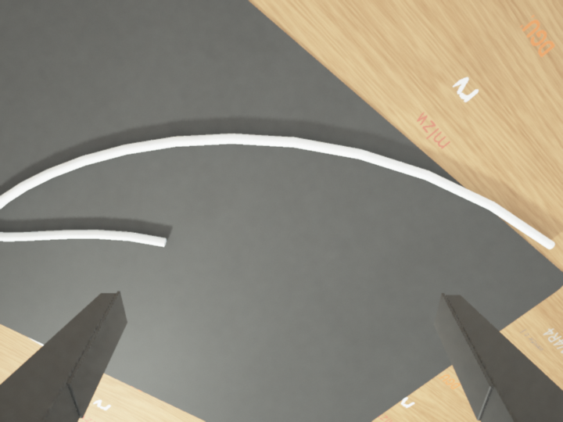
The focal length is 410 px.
(1) Tell me the distance from the viewpoint to the spot at pixel (x=86, y=191).
Solution: 9.6 in, roughly.
(2) What's the depth to the spot at pixel (x=123, y=279)?
Solution: It's roughly 10.9 in from the lens.
(3) I'd like the distance from the camera to the spot at pixel (x=405, y=42).
Solution: 8.1 in or so.
(4) Can you tell me whether the spot at pixel (x=421, y=323) or the spot at pixel (x=11, y=181) is closer to the camera?
Solution: The spot at pixel (x=11, y=181) sits closer.
(5) From this vantage point, how far off is the spot at pixel (x=400, y=96)?
Solution: The spot at pixel (x=400, y=96) sits about 8.6 in away.
(6) In this picture, how far from the camera is the spot at pixel (x=512, y=306)?
Solution: 11.2 in or so.
